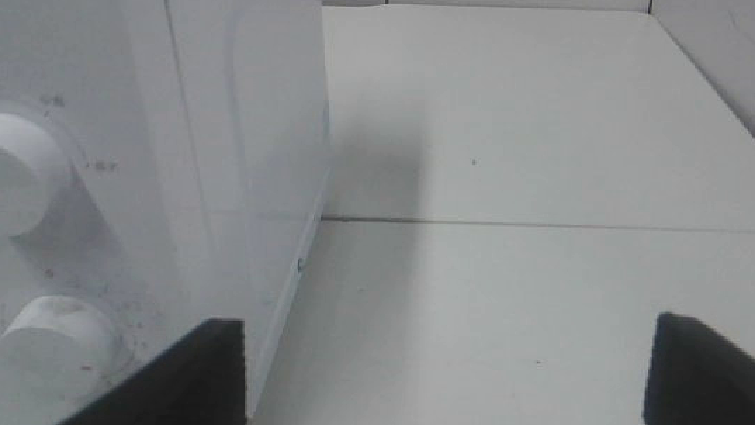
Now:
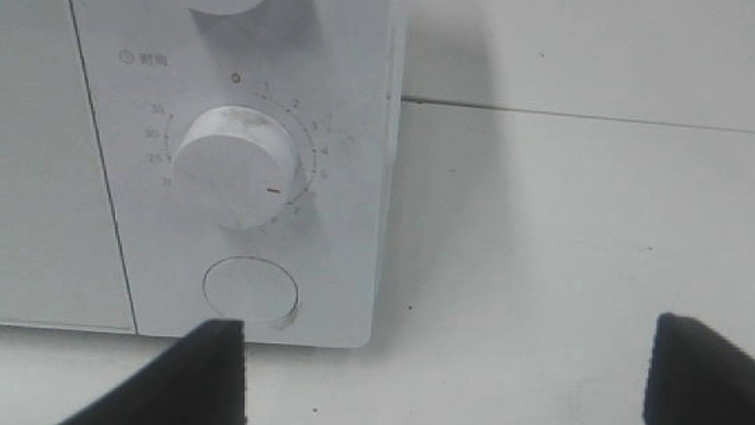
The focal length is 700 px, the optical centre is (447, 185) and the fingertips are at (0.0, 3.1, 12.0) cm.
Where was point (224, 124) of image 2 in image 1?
[36, 316]
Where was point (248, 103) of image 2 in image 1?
[65, 292]
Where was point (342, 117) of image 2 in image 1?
[148, 298]
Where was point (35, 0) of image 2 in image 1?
out of view
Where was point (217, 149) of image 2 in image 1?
[28, 339]
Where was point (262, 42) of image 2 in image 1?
[65, 245]
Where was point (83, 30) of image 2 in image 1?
out of view
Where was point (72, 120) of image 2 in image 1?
out of view
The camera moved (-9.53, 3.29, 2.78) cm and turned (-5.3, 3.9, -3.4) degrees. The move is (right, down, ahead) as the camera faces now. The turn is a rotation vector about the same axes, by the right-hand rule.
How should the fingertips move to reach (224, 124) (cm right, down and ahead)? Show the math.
In image 1: (36, 316)
Lens distortion: small
Without the rotation = (36, 316) rotated by (5.3, -3.9, 3.4) degrees = (-31, 228)
Disparity in x = -31 - 224 = -255 px
Pixels from centre = -31 - 447 = -478 px
Depth = (focal length × move right - pixels from centre × move ahead) / disparity = (700 × (-9.53) - (-478) × 2.78) / (-255) = (-6671 - (-1328.84)) / (-255) = -5342.16 / (-255) = 20.9 cm
Right of the camera = (x - centre x) × depth / focal length = (224 - 447) × 20.9 / 700 = -6.7 cm
Down from the camera = (y - centre y) × depth / focal length = (124 - 185) × 20.9 / 700 = -1.8 cm
From the fingertips = (right, down, depth) - fingertips = (-6.7, -1.8, 20.9) - (0.0, 3.1, 12.0) = (-6.7, -4.9, 8.9) cm
Would the fingertips close on that exact spot? no
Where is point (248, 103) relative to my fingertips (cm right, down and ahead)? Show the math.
In image 1: (65, 292)
Lens distortion: small
Without the rotation = (65, 292) rotated by (5.3, -3.9, 3.4) degrees = (0, 205)
Disparity in x = 0 - 248 = -248 px
Pixels from centre = 0 - 447 = -447 px
Depth = (focal length × move right - pixels from centre × move ahead) / disparity = (700 × (-9.53) - (-447) × 2.78) / (-248) = (-6671 - (-1242.66)) / (-248) = -5428.34 / (-248) = 21.9 cm
Right of the camera = (x - centre x) × depth / focal length = (248 - 447) × 21.9 / 700 = -6.2 cm
Down from the camera = (y - centre y) × depth / focal length = (103 - 185) × 21.9 / 700 = -2.6 cm
From the fingertips = (right, down, depth) - fingertips = (-6.2, -2.6, 21.9) - (0.0, 3.1, 12.0) = (-6.2, -5.7, 9.9) cm
Would the fingertips close on that exact spot? no
